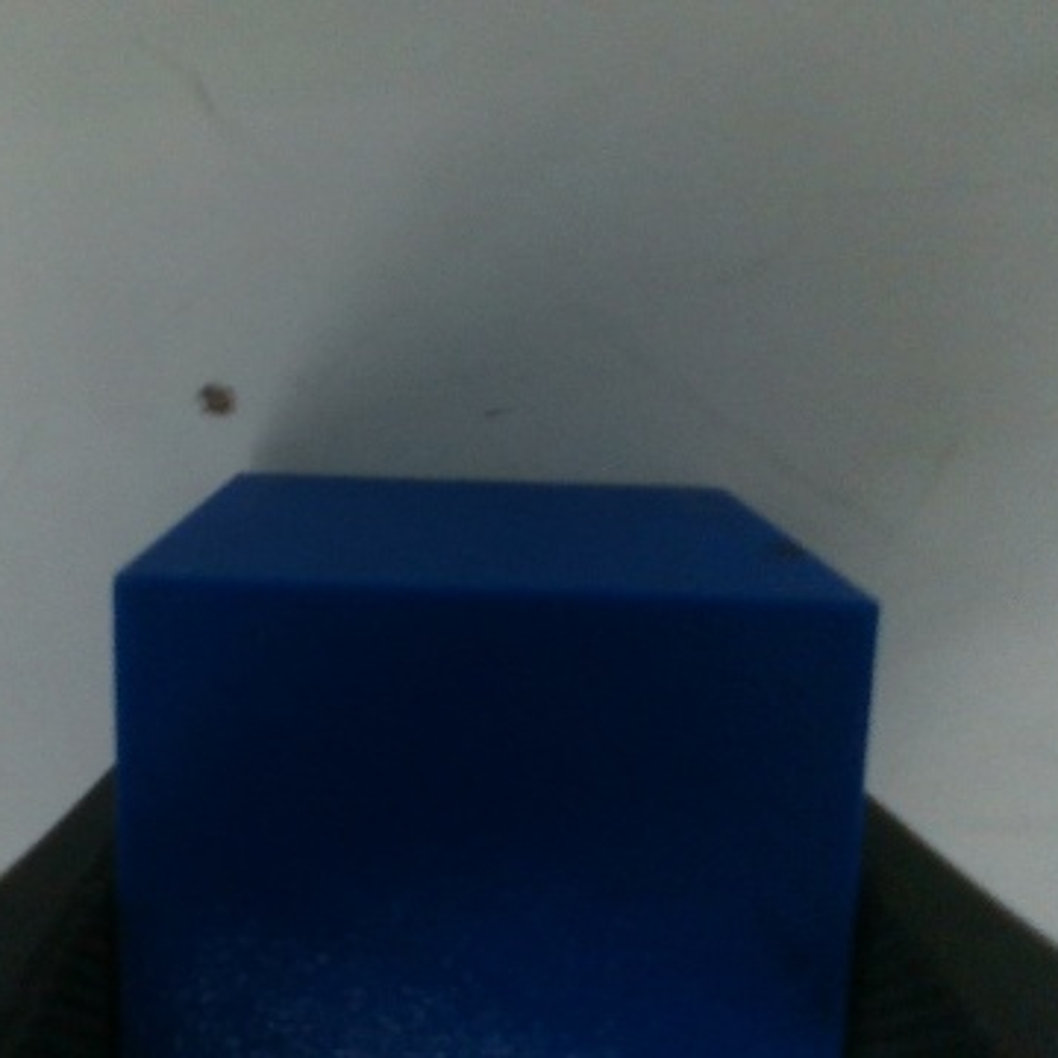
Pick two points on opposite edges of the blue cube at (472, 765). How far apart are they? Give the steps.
Actual size ≈ 5.5 cm
Opposite edges: (116, 765), (862, 765)
Apparent size = 862 - 116 = 746 px
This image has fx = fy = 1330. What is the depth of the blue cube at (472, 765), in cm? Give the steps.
Depth = focal length × actual size / apparent size = 1330 × 5.5 / 746 = 9.8 cm
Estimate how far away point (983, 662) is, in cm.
16.0
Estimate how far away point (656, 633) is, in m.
0.097
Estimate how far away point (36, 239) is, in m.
0.154
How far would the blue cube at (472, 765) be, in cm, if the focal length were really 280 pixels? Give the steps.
Depth = focal length × actual size / apparent size = 280 × 5.5 / 746 = 2.1 cm
